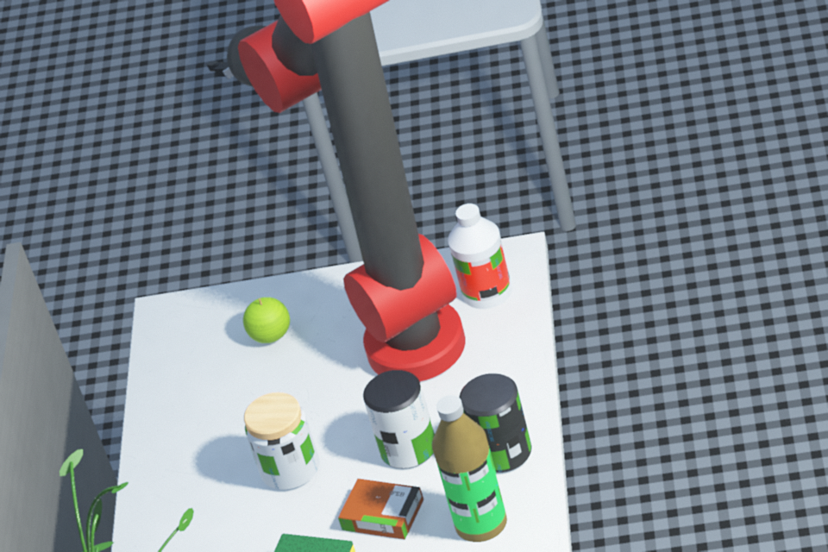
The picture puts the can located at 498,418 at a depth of 10.6 feet.
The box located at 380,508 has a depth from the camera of 10.7 feet.
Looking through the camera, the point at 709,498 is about 13.6 feet away.
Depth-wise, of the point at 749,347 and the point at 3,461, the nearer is the point at 3,461.
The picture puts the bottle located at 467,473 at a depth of 10.3 feet.
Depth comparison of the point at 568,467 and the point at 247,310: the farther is the point at 568,467.
